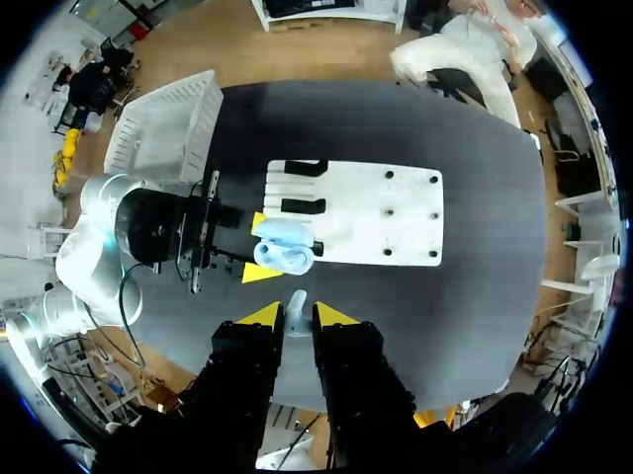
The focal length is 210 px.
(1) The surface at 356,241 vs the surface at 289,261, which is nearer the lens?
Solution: The surface at 289,261
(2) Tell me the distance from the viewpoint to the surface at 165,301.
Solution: 37.7 centimeters
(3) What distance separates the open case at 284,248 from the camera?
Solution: 17.1 centimeters
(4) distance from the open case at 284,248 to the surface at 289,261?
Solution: 1.2 centimeters
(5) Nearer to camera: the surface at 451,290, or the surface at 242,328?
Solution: The surface at 242,328
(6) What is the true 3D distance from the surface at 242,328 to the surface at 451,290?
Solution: 35.7 centimeters
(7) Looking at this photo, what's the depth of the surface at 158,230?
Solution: 15.5 centimeters
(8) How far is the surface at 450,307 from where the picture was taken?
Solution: 28.5 centimeters
